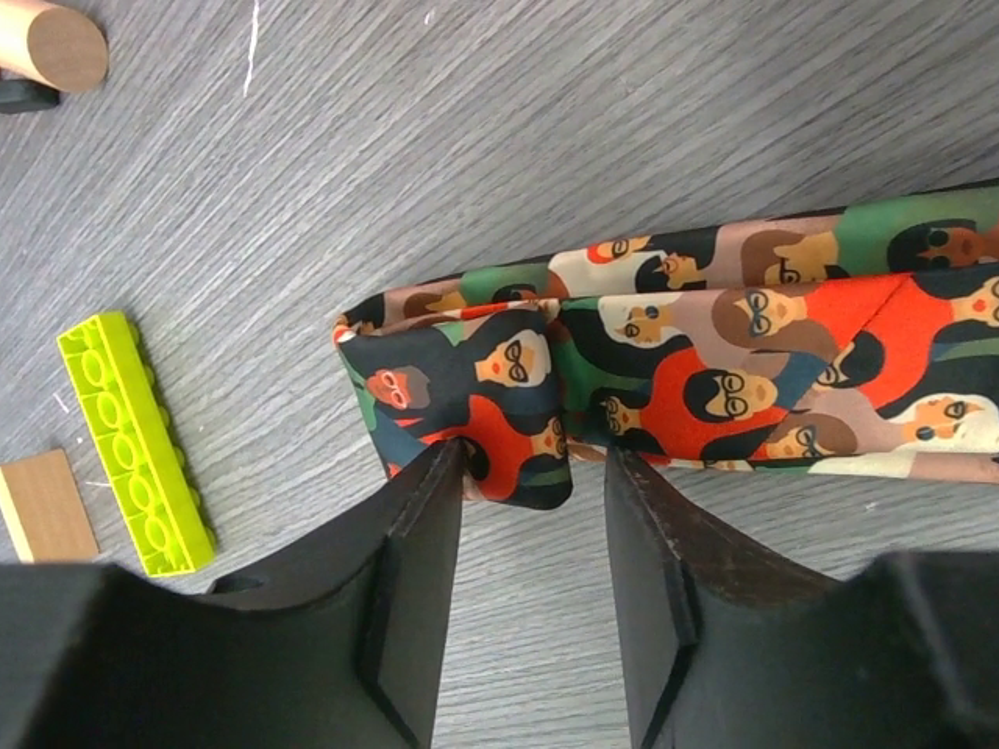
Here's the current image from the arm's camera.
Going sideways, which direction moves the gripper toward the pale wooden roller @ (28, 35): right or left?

left

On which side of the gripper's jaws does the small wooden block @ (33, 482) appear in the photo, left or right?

left

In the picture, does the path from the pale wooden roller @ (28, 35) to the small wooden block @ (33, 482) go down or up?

down

